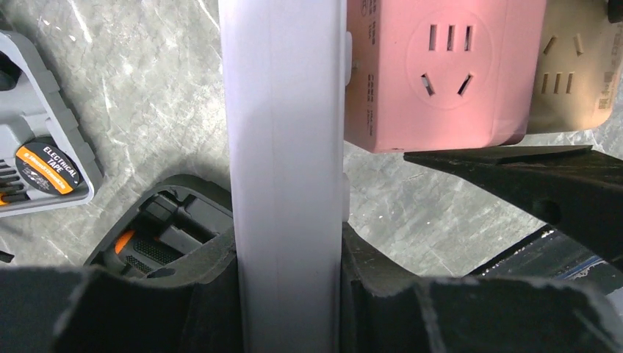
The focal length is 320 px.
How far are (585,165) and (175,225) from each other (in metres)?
0.25

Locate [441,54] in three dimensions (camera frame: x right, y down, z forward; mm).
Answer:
(41, -39, 99)

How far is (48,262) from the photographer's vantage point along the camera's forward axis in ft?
0.96

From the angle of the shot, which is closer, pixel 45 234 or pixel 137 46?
pixel 137 46

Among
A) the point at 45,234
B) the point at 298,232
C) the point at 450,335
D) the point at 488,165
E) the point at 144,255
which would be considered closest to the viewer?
the point at 450,335

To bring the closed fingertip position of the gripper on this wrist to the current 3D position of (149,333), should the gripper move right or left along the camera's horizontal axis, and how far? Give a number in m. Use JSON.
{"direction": "left", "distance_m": 0.019}

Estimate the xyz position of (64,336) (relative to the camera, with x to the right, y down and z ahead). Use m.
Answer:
(-0.026, 0.016, 0.033)

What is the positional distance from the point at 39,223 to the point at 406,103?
32.3 cm

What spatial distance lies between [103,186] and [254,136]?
0.780ft

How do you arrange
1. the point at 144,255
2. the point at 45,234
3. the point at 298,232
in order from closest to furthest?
the point at 298,232, the point at 144,255, the point at 45,234

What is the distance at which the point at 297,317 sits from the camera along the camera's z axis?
91mm

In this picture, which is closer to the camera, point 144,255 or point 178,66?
point 178,66

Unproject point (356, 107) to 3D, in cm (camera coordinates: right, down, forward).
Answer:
(1.6, -2.5, 11.0)

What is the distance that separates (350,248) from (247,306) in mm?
35

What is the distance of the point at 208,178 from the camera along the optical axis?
25.6 cm

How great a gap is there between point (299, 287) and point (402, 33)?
0.08 metres

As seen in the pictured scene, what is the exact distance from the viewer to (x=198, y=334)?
62mm

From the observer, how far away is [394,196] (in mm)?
269

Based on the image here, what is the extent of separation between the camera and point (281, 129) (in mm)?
78

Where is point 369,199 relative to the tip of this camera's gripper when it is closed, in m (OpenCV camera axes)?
(0.056, 0.001, 0.121)

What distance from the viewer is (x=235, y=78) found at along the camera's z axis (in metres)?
0.07

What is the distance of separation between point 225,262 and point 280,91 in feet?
0.15

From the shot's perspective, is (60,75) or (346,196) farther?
(60,75)

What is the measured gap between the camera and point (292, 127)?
0.08 metres

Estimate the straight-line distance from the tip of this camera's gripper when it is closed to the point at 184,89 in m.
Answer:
0.14

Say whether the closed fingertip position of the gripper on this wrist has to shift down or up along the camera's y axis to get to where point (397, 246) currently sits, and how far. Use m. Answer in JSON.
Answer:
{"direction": "down", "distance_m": 0.046}

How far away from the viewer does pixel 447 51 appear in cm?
10.0
